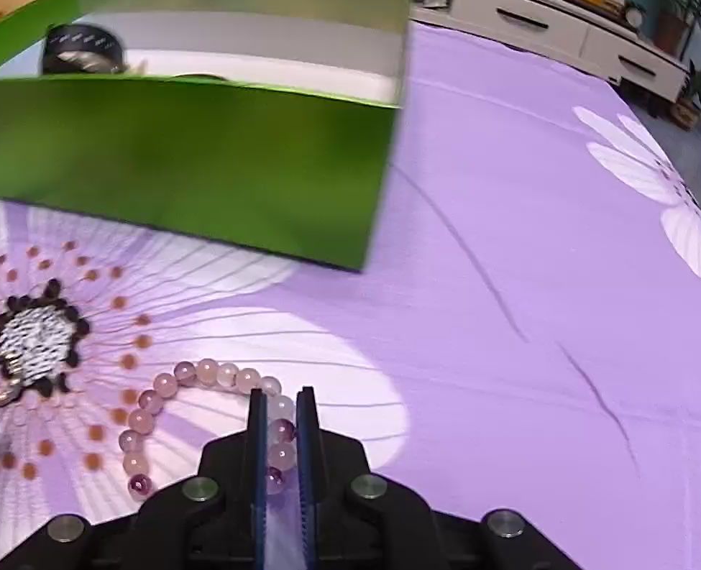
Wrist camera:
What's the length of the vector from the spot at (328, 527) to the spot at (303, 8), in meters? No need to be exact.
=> 0.32
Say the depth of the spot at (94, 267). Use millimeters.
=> 162
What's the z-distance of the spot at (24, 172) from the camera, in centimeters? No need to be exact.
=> 16
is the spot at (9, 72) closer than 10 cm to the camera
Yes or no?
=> No.
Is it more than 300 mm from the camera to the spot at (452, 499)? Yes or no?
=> No.
